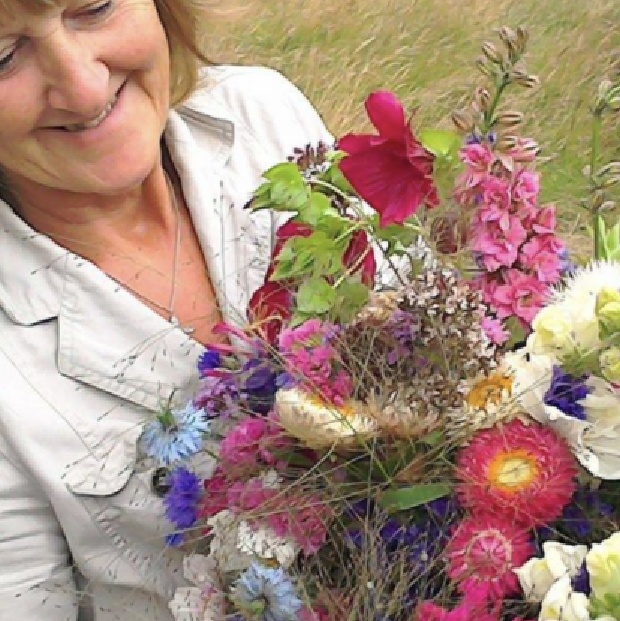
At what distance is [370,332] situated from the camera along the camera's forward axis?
1043mm

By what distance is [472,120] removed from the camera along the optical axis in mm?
1140

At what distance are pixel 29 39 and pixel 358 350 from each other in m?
0.51

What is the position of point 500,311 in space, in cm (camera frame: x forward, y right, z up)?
(111, 14, 0)

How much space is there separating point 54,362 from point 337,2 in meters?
5.25

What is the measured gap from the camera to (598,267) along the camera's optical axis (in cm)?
107

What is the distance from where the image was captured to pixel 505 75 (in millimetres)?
1097

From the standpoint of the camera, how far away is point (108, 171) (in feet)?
4.66

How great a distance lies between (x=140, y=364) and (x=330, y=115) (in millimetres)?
3610

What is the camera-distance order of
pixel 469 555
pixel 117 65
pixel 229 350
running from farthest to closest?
pixel 117 65
pixel 229 350
pixel 469 555

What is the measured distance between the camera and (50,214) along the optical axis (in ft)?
4.95

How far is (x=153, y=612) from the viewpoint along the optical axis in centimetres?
136

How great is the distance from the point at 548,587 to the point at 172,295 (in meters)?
0.65

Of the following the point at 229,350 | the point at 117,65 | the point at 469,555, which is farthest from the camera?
the point at 117,65

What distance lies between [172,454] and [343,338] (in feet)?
0.52

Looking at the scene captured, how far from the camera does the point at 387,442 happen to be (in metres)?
1.05

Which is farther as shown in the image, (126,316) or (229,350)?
(126,316)

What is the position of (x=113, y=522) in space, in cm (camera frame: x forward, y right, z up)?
(132, -18, -19)

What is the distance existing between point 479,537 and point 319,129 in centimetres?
89

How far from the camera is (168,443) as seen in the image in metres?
1.11

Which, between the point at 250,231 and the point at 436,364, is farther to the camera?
the point at 250,231

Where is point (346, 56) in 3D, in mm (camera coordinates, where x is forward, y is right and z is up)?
(5672, 142, 973)
